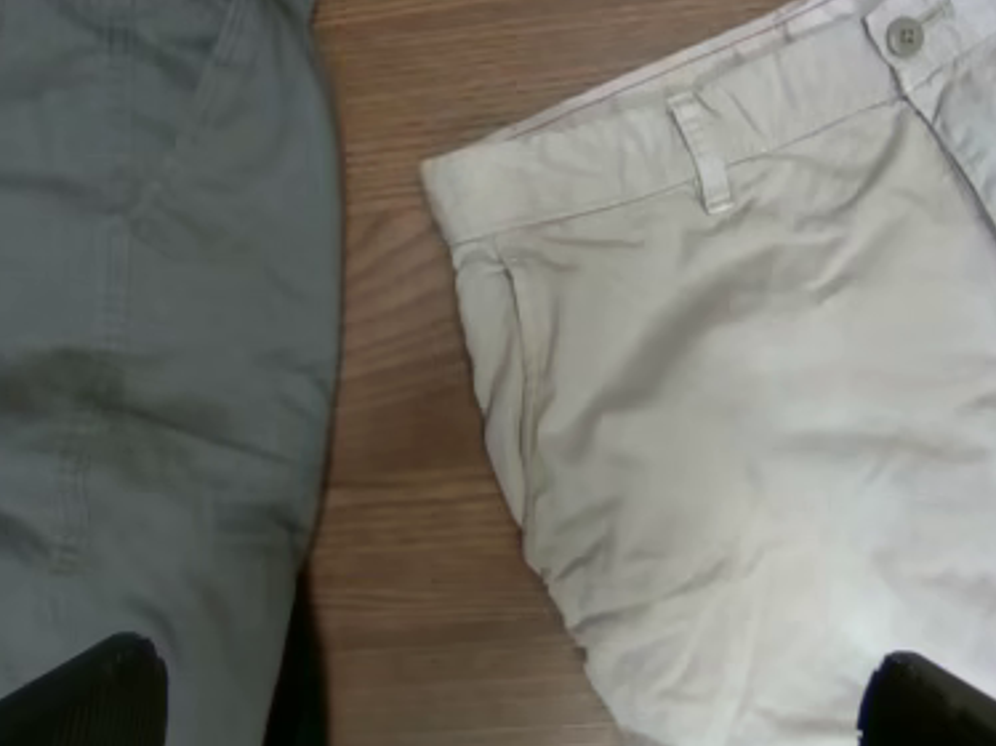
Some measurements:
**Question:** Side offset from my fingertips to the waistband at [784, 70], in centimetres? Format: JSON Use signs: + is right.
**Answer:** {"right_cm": 12.0}

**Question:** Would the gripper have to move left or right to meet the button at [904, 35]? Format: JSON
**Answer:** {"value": "right"}

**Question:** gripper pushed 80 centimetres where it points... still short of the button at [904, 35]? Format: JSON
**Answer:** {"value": false}

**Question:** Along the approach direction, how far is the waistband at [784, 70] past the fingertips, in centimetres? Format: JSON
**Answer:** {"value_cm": 34.3}

